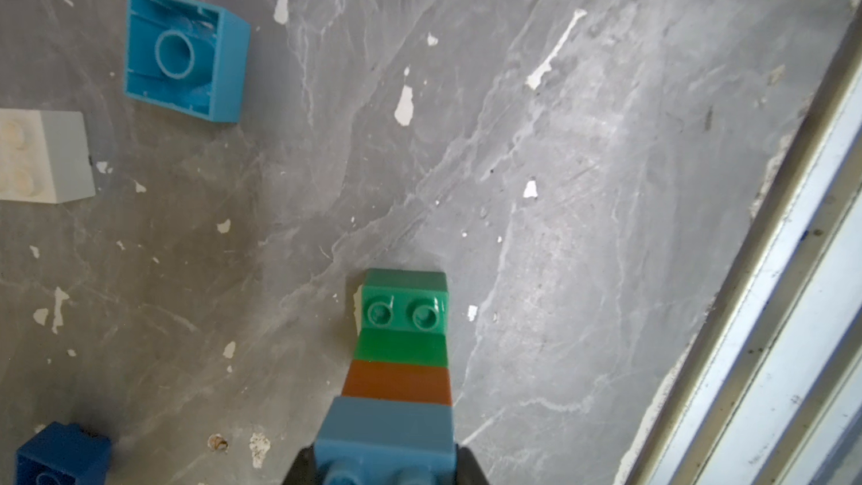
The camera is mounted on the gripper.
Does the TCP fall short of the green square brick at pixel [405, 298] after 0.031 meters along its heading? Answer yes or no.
yes
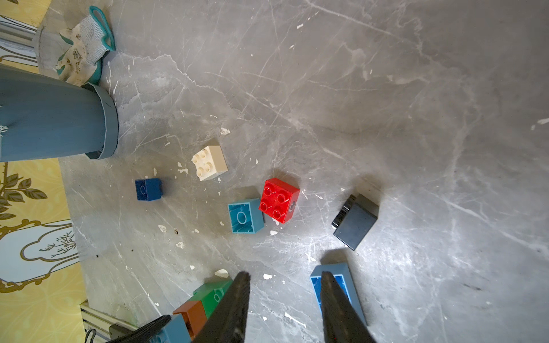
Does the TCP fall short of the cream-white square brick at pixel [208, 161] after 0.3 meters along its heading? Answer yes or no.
no
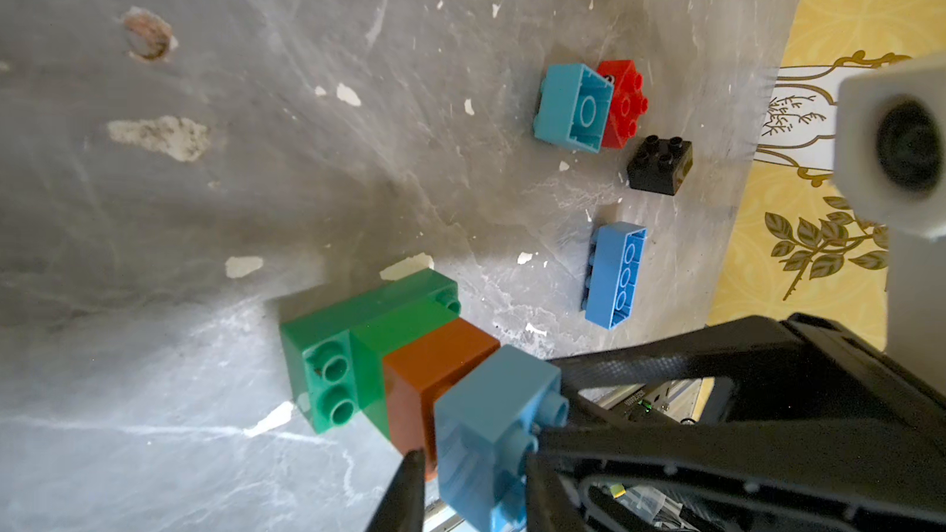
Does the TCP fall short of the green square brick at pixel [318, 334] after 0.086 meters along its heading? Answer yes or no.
no
